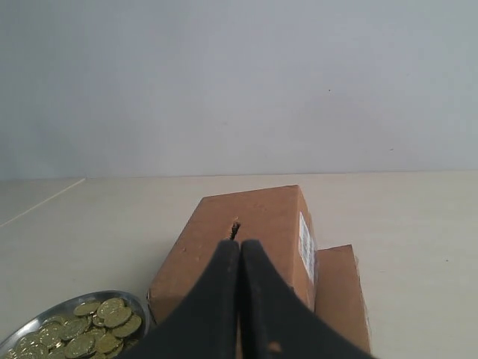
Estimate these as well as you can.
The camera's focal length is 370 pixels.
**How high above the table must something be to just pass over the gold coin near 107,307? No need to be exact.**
2 centimetres

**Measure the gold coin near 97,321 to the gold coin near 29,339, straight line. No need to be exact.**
9 centimetres

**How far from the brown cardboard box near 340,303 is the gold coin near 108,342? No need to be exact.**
27 centimetres

